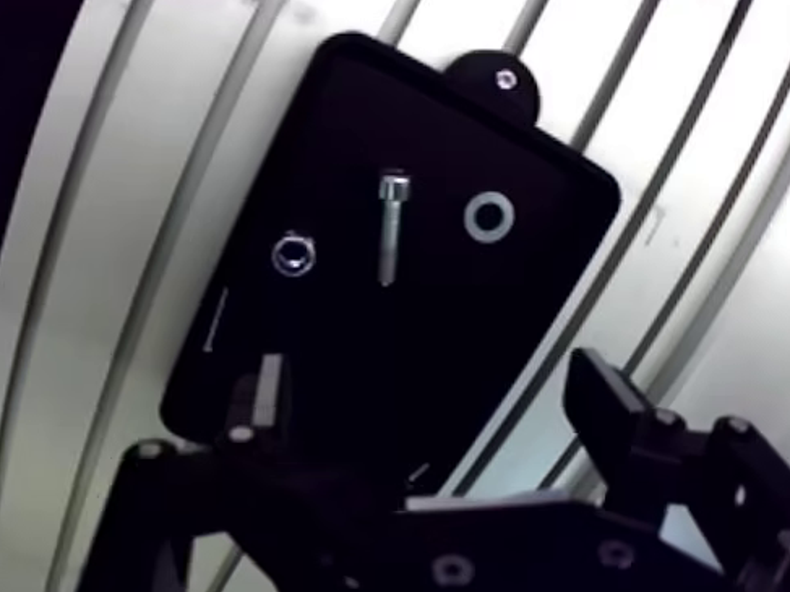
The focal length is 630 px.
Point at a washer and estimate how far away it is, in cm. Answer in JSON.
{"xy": [489, 216], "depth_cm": 26.7}
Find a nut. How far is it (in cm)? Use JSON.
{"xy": [292, 253], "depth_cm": 26.6}
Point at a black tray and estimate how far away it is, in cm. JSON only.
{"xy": [482, 317], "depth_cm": 28.5}
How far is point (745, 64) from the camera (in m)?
0.247
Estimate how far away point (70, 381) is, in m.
0.297
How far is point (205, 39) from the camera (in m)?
0.237
